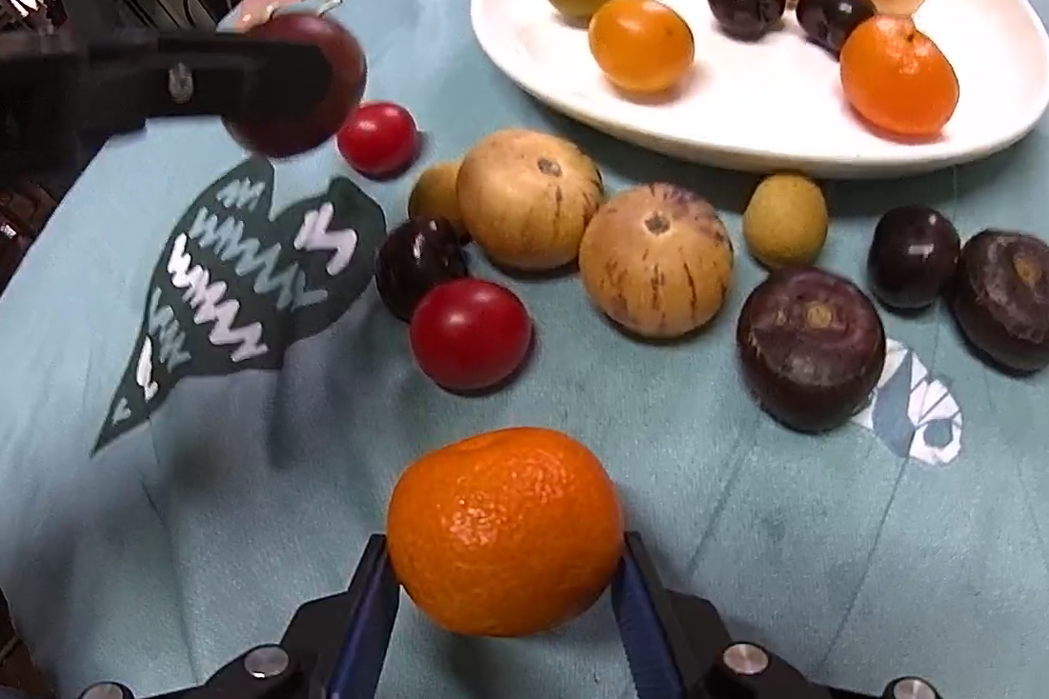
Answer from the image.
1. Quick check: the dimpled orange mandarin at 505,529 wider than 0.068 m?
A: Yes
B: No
B: No
